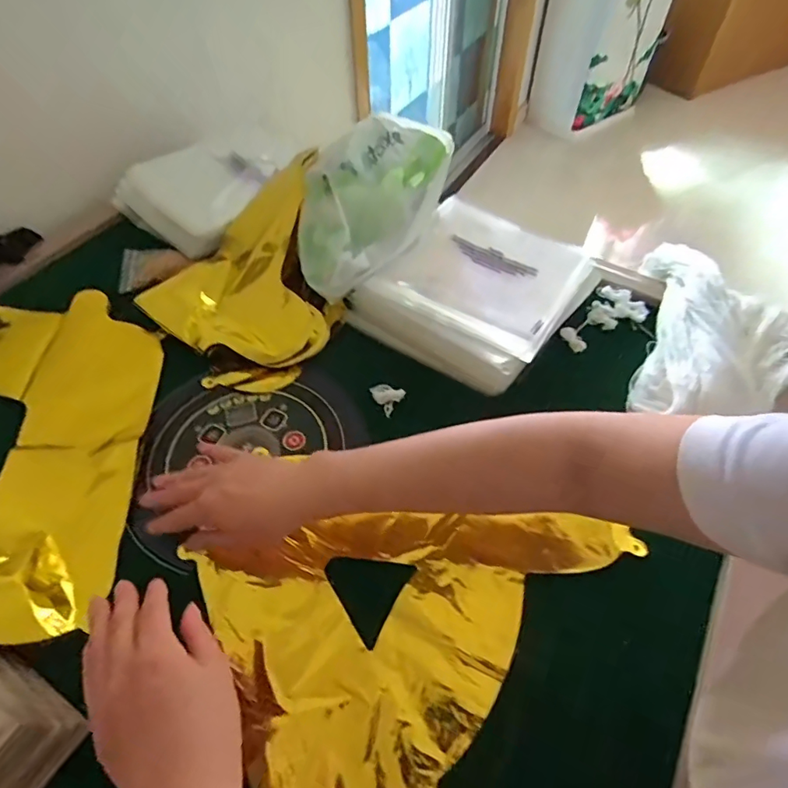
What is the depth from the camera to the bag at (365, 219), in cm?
60.1
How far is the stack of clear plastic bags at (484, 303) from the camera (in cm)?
59.6
